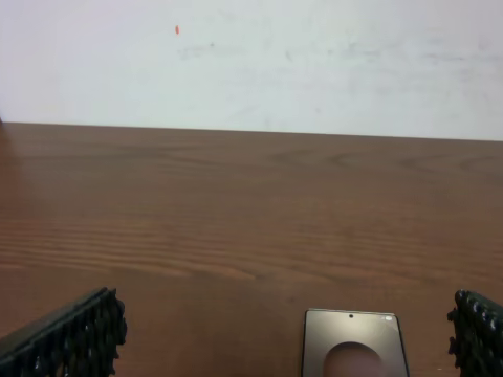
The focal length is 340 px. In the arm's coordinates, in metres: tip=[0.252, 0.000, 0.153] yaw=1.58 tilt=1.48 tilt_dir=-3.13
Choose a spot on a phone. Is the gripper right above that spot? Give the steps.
Phone: pixel (353, 345)
Going straight down, the gripper lands: below the image
Offset right in the image ≈ 0.052 m
Offset up in the image ≈ 0.097 m
Image right, in the arm's axes = (cos(yaw), sin(yaw)) = (cos(1.58), sin(1.58)) = (-0.009, 1.000)
Image up, in the arm's axes = (-sin(yaw), cos(yaw)) = (-1.000, -0.009)
Move = offset right * image right + offset up * image up = 0.052 * (-0.009, 1.000) + 0.097 * (-1.000, -0.009) = (-0.097, 0.051) m
Goal = tip + move = (0.252, 0.000) + (-0.097, 0.051) = (0.155, 0.051) m
Distance to move = sqrt((-0.097)^2 + 0.051^2) = 0.110 m
Lined up (within 0.02 m)? 0.110 >= 0.02, so no
